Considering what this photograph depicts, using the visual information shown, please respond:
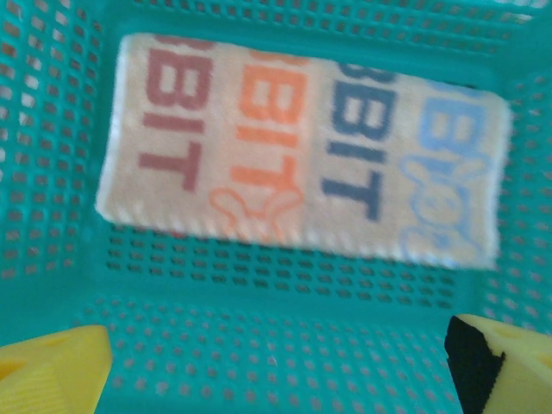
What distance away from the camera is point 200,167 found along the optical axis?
0.222m

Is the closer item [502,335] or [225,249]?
[502,335]

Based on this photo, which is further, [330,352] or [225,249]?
[225,249]

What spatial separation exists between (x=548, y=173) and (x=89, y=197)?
0.294m

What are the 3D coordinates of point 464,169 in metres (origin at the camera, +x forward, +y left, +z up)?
(0.227, -0.130, 0.026)

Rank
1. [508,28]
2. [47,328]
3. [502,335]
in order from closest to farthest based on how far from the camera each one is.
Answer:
[502,335] < [47,328] < [508,28]

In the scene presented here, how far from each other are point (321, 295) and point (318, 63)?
6.34 inches

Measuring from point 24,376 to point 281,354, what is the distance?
14.8 cm

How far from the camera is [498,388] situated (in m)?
0.073

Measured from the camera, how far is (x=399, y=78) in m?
0.227

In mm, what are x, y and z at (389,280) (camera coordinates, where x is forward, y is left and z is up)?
(247, -86, -53)

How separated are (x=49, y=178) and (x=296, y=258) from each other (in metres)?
0.165

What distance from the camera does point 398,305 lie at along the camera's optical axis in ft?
0.814

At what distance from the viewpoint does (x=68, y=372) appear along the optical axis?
79mm

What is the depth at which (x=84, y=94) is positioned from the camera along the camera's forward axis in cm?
21.6

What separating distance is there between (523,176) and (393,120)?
0.091 meters

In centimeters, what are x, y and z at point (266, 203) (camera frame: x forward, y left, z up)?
(22.3, 0.4, 0.3)

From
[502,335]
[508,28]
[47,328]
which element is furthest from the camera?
[508,28]

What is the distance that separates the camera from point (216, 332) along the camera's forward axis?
0.207 metres

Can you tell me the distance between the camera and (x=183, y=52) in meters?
0.220

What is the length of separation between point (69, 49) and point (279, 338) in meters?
0.216

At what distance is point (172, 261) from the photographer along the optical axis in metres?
0.243

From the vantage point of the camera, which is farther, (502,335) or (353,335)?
(353,335)
